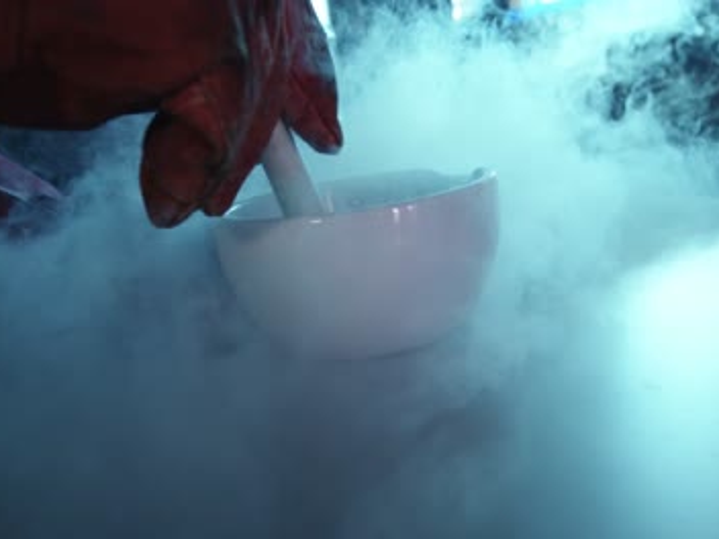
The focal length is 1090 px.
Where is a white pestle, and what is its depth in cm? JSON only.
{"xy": [291, 176], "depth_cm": 50.3}
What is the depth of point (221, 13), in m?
0.361
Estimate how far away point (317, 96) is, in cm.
49.5
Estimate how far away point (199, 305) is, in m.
0.654
